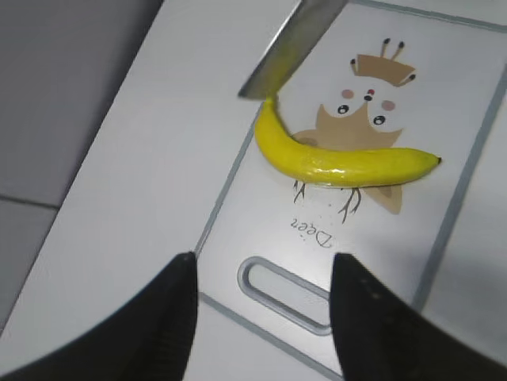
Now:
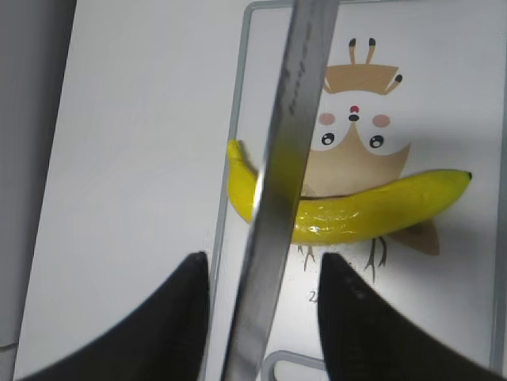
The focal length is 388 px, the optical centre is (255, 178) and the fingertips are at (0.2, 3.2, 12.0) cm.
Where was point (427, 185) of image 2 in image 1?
[402, 154]
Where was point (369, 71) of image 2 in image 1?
[391, 65]
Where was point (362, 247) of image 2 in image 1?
[342, 195]
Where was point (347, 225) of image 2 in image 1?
[335, 171]
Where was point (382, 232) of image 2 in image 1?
[361, 183]
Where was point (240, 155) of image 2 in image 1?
[272, 103]
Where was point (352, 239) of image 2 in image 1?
[337, 183]
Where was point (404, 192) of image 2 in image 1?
[384, 155]
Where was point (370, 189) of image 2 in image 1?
[361, 150]
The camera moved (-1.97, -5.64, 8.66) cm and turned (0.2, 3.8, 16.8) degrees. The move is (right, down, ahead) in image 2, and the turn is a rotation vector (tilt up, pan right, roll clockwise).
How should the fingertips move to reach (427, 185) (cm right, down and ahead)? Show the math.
In image 1: (402, 154)
Lens distortion: small
With the camera's turn undone = (402, 154) rotated by (-0.2, -3.8, -16.8) degrees = (361, 119)
Parallax in x = 361 - 427 = -66 px
Pixels from centre = 361 - 255 = 106 px
Depth = (focal length × move right - pixels from centre × move ahead) / parallax = (388 × (-1.97) - 106 × 8.66) / (-66) = (-764.36 - 917.96) / (-66) = -1682.32 / (-66) = 25.5 cm
Right of the camera = (x - centre x) × depth / focal length = (427 - 255) × 25.5 / 388 = 11.3 cm
Down from the camera = (y - centre y) × depth / focal length = (185 - 178) × 25.5 / 388 = 0.5 cm
From the fingertips = (right, down, depth) - fingertips = (11.3, 0.5, 25.5) - (0.2, 3.2, 12.0) = (11.1, -2.7, 13.5) cm
Between the fingers? no
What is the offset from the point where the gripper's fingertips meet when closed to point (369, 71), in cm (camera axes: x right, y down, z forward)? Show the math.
In image 1: (391, 65)
Lens distortion: small
With the camera's turn undone = (391, 65) rotated by (-0.2, -3.8, -16.8) degrees = (326, 38)
Parallax in x = 326 - 369 = -43 px
Pixels from centre = 326 - 255 = 71 px
Depth = (focal length × move right - pixels from centre × move ahead) / parallax = (388 × (-1.97) - 71 × 8.66) / (-43) = (-764.36 - 614.86) / (-43) = -1379.22 / (-43) = 32.1 cm
Right of the camera = (x - centre x) × depth / focal length = (369 - 255) × 32.1 / 388 = 9.4 cm
Down from the camera = (y - centre y) × depth / focal length = (71 - 178) × 32.1 / 388 = -8.9 cm
From the fingertips = (right, down, depth) - fingertips = (9.4, -8.9, 32.1) - (0.2, 3.2, 12.0) = (9.2, -12.1, 20.1) cm
Between the fingers? no
